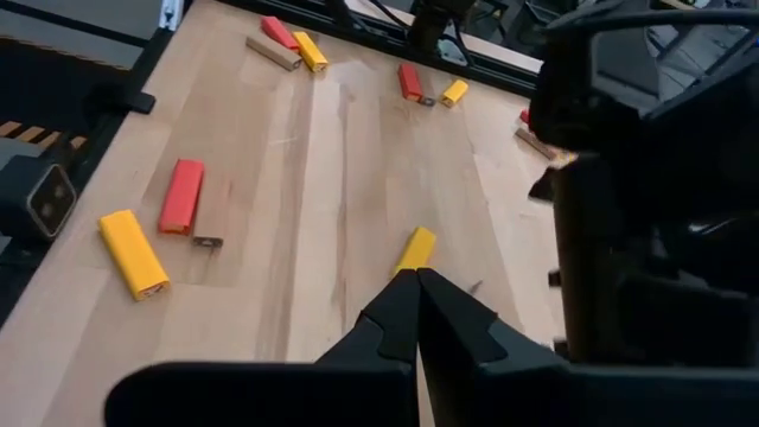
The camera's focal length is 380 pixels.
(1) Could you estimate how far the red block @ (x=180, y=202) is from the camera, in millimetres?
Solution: 329 millimetres
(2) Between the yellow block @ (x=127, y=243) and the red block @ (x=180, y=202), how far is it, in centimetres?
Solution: 5 centimetres
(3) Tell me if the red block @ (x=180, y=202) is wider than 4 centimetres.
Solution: nope
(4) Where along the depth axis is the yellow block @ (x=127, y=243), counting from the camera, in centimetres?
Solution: 29 centimetres
